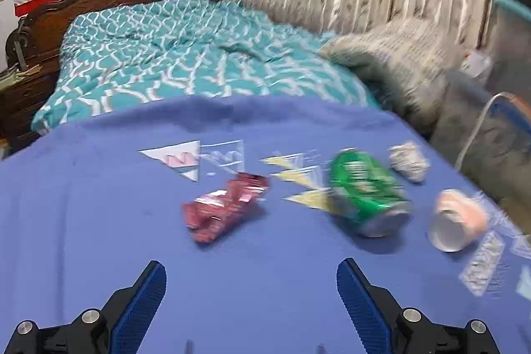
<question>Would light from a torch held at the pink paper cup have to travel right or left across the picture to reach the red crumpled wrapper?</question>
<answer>left</answer>
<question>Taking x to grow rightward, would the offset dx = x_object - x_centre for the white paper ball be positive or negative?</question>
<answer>positive</answer>
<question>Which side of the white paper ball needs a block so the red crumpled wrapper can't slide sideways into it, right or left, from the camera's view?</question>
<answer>left</answer>
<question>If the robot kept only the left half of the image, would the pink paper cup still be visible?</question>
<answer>no</answer>
